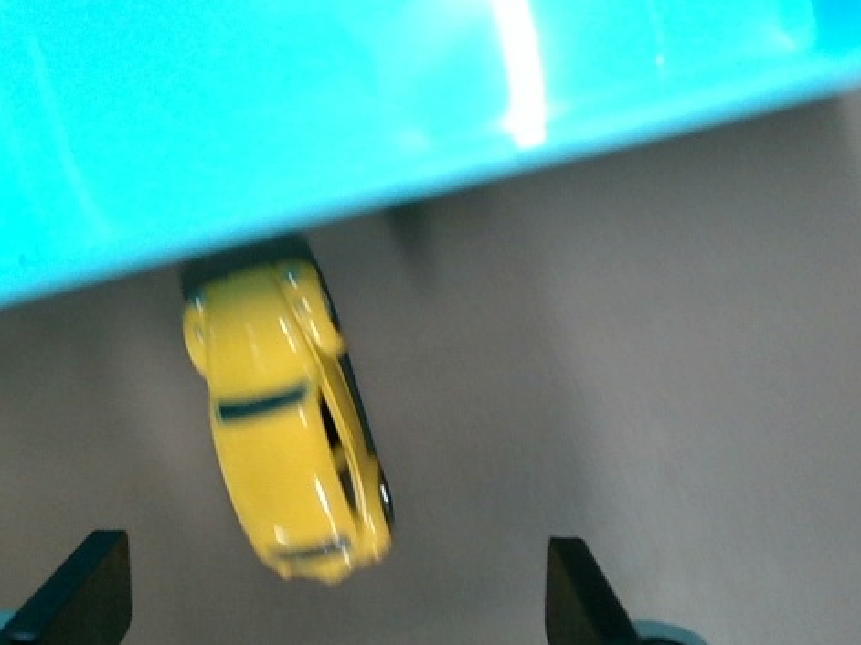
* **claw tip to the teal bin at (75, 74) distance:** 179 millimetres.
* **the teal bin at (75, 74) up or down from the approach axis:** Up.
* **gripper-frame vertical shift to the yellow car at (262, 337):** Up 49 millimetres.
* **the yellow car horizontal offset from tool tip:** Left 27 millimetres.
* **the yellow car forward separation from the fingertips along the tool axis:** 58 millimetres.
